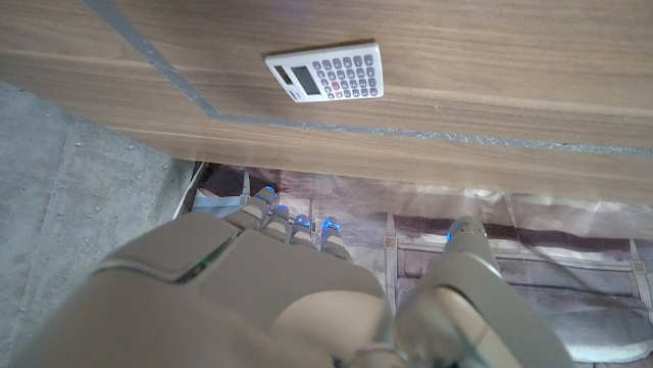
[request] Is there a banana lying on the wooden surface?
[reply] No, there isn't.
[request] Quick one: depth of pixel 443,53? (in m)
[reply] 0.154
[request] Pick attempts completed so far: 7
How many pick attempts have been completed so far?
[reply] So far, 7 pick attempts have been completed.
[request] What is the true 3D distance from the calculator at 327,75 to pixel 440,107? (in m)
[reply] 0.116
[request] For pixel 410,181 and the calculator at 327,75, which is farther from the camera?
[reply] pixel 410,181
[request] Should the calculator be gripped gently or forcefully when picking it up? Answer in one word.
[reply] Gently
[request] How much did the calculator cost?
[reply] I can't tell what the calculator cost from the photo.
